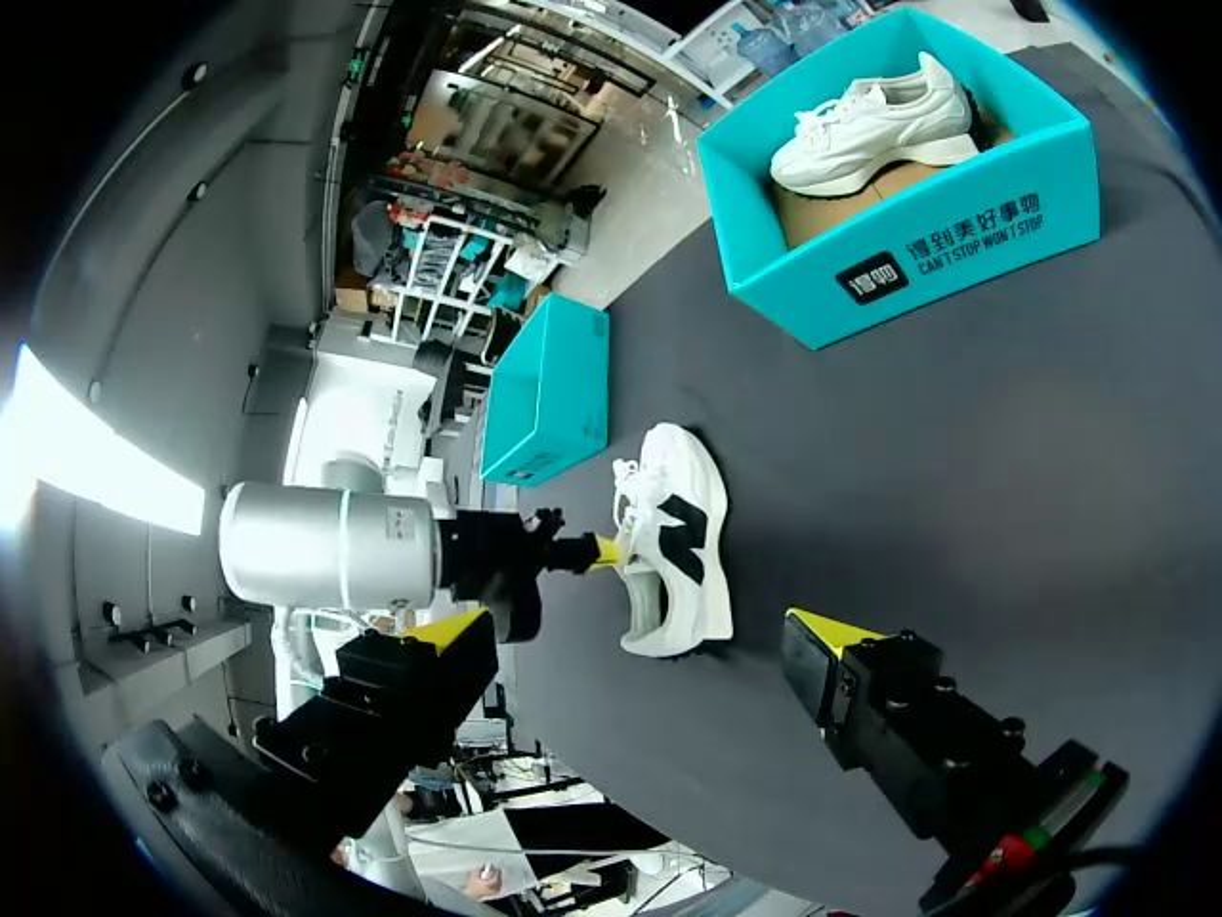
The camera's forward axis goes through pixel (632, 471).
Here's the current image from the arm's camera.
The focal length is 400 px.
> With the camera at the origin and axes x right, y down, z forward, what are the coordinates of the shoe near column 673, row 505 in centimeters?
3.5, 3.9, 45.0
> I need the 3D location of the teal shoebox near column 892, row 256 in the camera's coordinate frame (x right, y down, z forward). What is it in centimeters?
20.0, -17.0, 24.0
